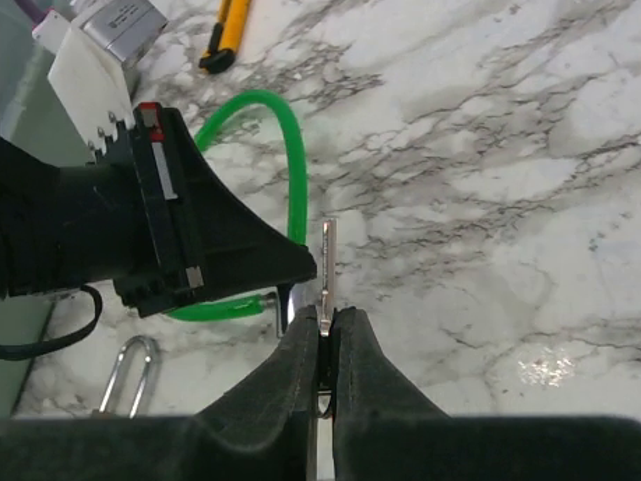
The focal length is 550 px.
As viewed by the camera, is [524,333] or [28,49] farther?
[28,49]

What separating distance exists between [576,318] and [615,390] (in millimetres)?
41

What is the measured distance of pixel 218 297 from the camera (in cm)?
27.9

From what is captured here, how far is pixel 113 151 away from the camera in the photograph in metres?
0.27

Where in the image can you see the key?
(326, 260)

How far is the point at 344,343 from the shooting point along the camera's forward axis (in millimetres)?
114

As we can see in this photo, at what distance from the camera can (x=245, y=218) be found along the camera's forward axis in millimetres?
310

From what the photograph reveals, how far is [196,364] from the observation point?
17.03 inches

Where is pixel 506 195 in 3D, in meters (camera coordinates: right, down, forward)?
(0.112, -0.027, 0.324)

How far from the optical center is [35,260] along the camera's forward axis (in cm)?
23.7

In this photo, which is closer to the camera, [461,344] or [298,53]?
[461,344]

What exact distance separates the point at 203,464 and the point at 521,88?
35.1 centimetres

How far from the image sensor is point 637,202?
279 millimetres

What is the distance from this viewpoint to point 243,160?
0.48 meters

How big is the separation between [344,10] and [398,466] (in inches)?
18.79

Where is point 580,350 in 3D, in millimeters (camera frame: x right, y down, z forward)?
(134, 57, 273)

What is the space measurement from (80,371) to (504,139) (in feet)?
1.40

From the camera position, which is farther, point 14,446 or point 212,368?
point 212,368
